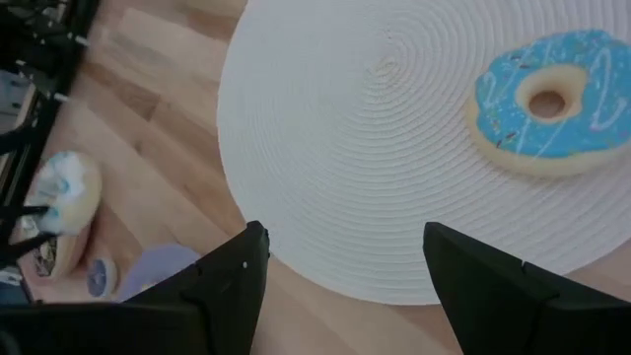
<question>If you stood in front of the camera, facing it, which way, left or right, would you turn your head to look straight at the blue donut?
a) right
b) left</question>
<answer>b</answer>
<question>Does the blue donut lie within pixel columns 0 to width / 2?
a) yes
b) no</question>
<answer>b</answer>
